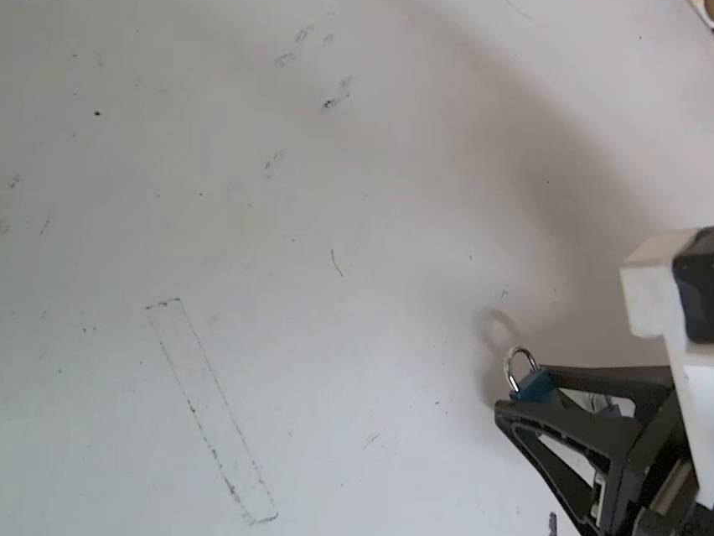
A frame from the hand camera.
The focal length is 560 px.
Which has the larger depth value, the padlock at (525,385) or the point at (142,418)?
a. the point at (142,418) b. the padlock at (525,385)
b
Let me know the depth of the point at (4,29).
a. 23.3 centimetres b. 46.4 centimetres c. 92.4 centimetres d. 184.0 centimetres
a
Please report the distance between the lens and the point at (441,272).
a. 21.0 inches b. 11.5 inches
b
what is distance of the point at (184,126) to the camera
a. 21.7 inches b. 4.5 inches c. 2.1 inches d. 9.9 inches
d
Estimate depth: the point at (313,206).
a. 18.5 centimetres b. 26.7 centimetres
b
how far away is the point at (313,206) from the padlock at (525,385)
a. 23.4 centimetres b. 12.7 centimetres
b
